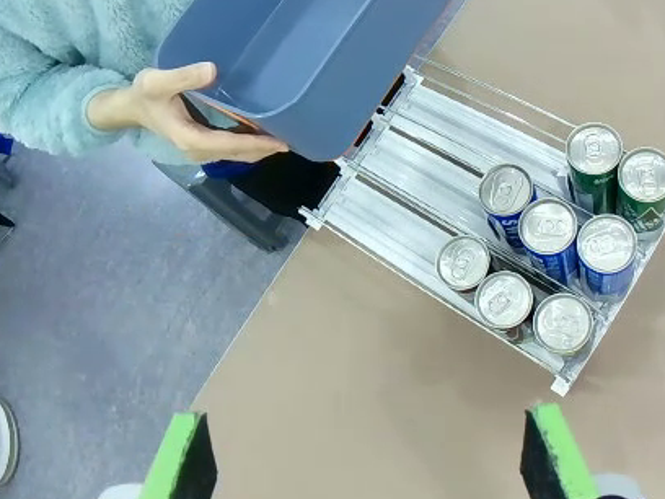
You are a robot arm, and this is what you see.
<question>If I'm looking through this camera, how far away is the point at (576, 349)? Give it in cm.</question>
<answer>about 46.3cm</answer>
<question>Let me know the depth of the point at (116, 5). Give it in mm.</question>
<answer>about 552mm</answer>
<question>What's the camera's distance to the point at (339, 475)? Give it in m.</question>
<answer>about 0.646m</answer>
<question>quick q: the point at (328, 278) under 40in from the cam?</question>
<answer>yes</answer>
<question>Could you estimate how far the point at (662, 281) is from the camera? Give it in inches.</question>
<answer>about 21.7in</answer>
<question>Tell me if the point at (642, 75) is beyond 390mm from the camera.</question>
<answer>yes</answer>
